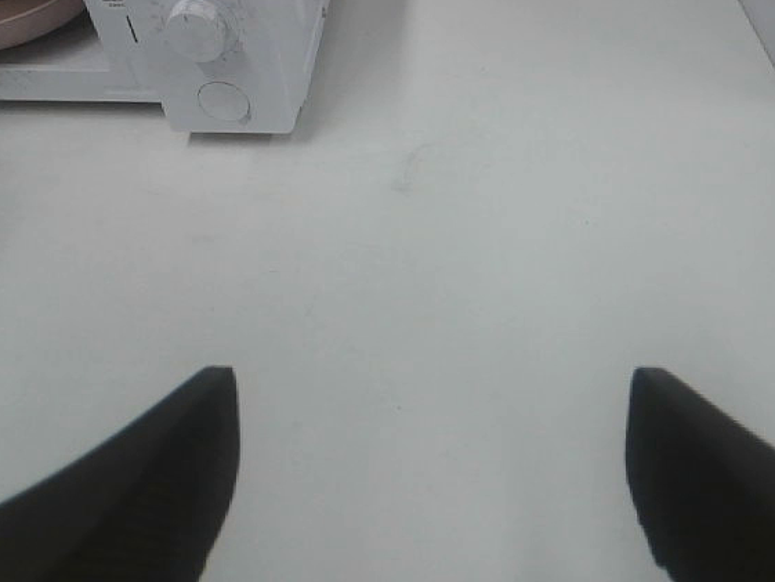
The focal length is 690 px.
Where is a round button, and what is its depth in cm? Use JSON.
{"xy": [221, 101], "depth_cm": 49.7}
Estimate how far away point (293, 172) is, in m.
0.512
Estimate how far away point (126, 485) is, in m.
0.078
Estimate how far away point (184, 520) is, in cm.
9.4
